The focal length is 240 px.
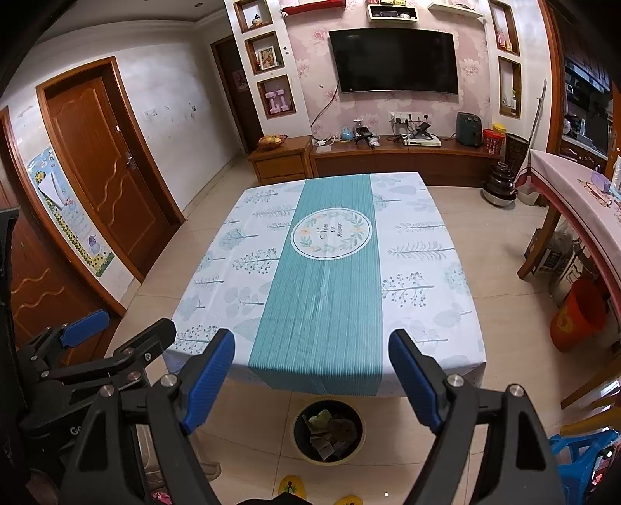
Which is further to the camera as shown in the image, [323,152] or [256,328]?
[323,152]

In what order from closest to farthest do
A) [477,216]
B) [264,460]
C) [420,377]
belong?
[420,377] < [264,460] < [477,216]

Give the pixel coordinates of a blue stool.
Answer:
(582, 447)

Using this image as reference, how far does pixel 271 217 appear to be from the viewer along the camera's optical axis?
67.5cm

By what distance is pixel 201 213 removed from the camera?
2.283 metres

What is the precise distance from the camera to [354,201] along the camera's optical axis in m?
0.647

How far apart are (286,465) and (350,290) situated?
800 mm

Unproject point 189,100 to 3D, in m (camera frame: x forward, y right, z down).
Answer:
(2.081, -1.486, -2.044)

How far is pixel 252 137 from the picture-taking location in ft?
10.645

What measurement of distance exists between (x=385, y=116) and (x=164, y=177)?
7.418ft

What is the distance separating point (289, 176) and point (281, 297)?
1.595 m

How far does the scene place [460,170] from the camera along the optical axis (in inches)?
63.60

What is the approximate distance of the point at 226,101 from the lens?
2.782 metres

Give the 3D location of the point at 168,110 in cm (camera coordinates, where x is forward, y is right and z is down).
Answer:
(180.8, -155.5, -171.0)

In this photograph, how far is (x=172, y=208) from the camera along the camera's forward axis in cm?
208.8

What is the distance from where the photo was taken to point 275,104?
174.4cm

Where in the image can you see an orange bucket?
(578, 315)

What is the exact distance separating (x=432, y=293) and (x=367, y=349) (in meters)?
0.163

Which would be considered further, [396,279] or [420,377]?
[396,279]
